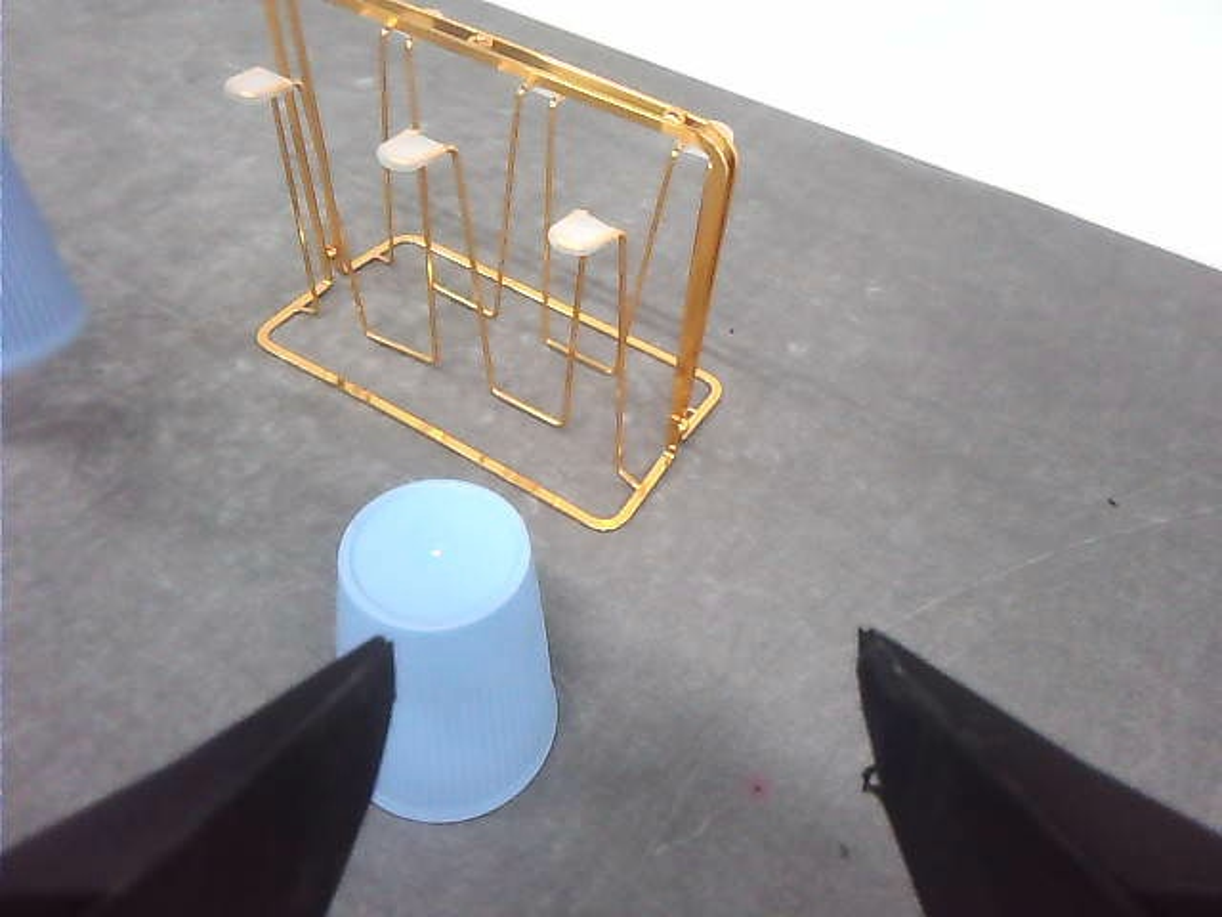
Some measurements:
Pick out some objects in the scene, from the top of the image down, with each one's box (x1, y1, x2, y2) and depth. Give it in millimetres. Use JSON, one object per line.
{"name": "gold metal cup rack", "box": [225, 0, 735, 531], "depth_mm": 527}
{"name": "light blue cup", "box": [0, 141, 86, 374], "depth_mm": 344}
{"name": "light blue cup", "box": [336, 480, 558, 823], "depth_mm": 257}

